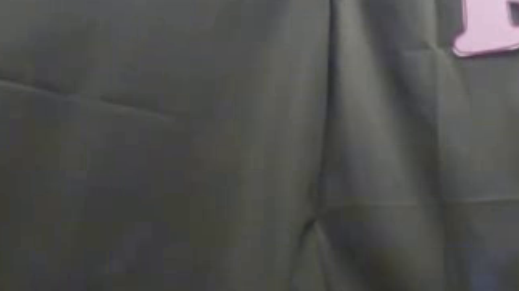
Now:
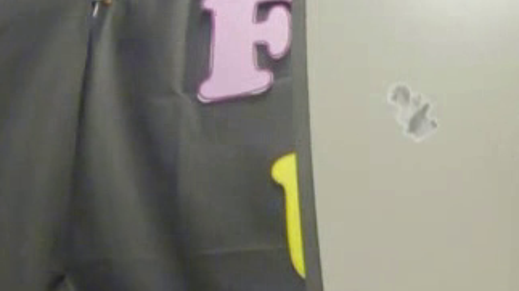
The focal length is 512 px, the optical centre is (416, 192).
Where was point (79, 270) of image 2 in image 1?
[330, 217]
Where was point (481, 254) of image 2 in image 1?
out of view
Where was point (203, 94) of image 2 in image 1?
[458, 48]
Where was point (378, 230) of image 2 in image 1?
out of view
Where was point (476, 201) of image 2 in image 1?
out of view
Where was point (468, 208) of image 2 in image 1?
out of view
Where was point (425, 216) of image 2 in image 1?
out of view
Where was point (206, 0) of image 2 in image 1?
out of view
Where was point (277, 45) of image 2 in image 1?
out of view
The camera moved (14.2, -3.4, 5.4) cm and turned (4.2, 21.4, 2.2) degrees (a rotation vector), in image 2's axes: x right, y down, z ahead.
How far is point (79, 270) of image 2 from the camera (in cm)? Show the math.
Match in image 1: (330, 217)
Lens distortion: too large to triangulate
Depth by eye ≈ 97.3 cm
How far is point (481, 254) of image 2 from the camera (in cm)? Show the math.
Match in image 1: out of view, so can't triangulate
Depth by eye ≈ 45.0 cm
